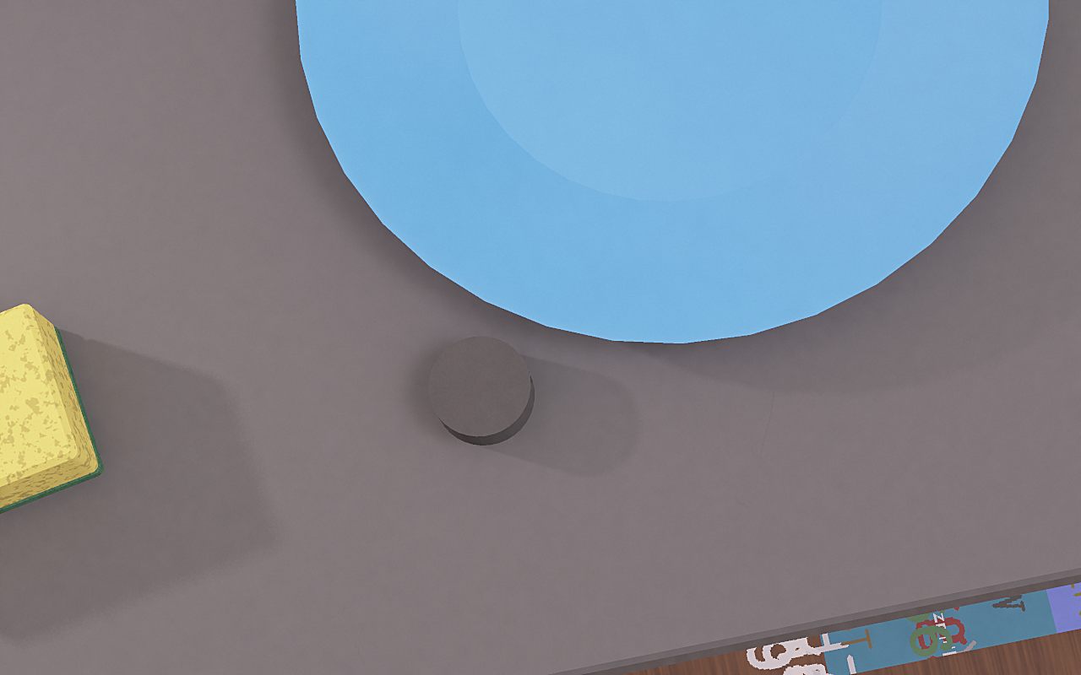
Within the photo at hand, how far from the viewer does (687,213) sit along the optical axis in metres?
0.733

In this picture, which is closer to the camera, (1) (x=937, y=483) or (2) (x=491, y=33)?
(1) (x=937, y=483)

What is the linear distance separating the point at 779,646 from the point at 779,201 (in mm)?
683

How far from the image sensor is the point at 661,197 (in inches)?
29.01

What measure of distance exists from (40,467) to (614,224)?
20.9cm

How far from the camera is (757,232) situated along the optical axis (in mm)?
725

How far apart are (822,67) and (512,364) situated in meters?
0.152

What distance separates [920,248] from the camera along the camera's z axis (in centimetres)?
70.7

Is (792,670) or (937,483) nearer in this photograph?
(937,483)

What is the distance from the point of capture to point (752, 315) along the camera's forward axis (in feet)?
2.321

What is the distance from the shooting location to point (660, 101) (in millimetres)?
746

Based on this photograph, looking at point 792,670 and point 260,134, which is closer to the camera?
point 260,134

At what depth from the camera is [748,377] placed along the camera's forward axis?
72.3 cm

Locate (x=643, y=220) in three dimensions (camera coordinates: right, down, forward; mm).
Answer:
(35, -40, 733)

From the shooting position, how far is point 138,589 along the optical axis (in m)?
0.723

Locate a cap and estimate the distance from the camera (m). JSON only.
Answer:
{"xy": [481, 391], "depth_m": 0.713}

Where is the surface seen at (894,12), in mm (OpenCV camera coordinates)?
(124, -114, 745)

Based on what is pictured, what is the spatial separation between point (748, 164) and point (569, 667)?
0.601ft
